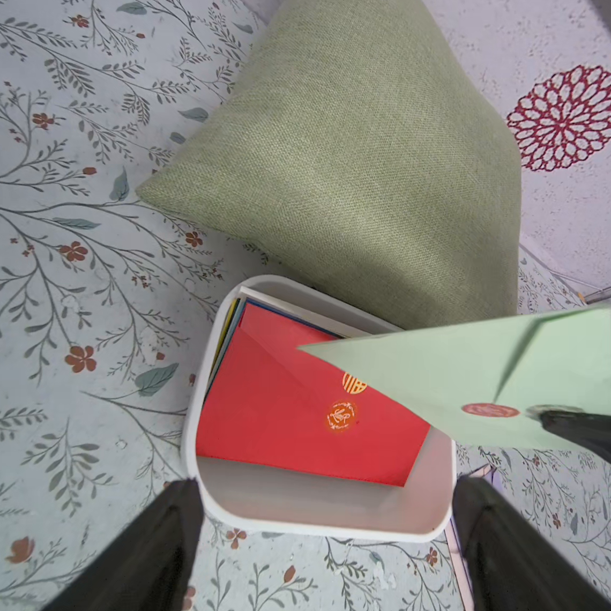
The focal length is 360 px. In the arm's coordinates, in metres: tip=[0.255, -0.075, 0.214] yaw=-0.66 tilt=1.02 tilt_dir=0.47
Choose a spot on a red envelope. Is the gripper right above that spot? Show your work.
Red envelope: at (282, 421)
Spot straight below the gripper: (167, 476)
Offset right in the picture: about 0.065 m
Offset up in the picture: about 0.035 m
Picture right, in the arm's axes = (cos(yaw), sin(yaw)) = (cos(-0.66), sin(-0.66)) = (0.790, -0.613)
Picture up, in the arm's axes = (-sin(yaw), cos(yaw)) = (0.613, 0.790)
Move = offset right * picture right + offset up * picture up = 0.065 * (0.790, -0.613) + 0.035 * (0.613, 0.790) = (0.073, -0.012) m
Target = tip + move = (0.255, -0.075) + (0.073, -0.012) = (0.328, -0.087) m
Distance to move = sqrt(0.073^2 + (-0.012)^2) = 0.074 m
Lined up (within 0.02 m)? 0.074 >= 0.02, so no
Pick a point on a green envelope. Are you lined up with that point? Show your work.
Green envelope: at (489, 376)
Spot straight below the gripper: (167, 476)
Offset right in the picture: about 0.087 m
Offset up in the picture: about 0.041 m
Picture right, in the arm's axes = (cos(yaw), sin(yaw)) = (cos(-0.66), sin(-0.66)) = (0.790, -0.613)
Picture up, in the arm's axes = (-sin(yaw), cos(yaw)) = (0.613, 0.790)
Move = offset right * picture right + offset up * picture up = 0.087 * (0.790, -0.613) + 0.041 * (0.613, 0.790) = (0.094, -0.021) m
Target = tip + move = (0.255, -0.075) + (0.094, -0.021) = (0.349, -0.096) m
Distance to move = sqrt(0.094^2 + (-0.021)^2) = 0.096 m
Lined up (within 0.02 m)? 0.096 >= 0.02, so no
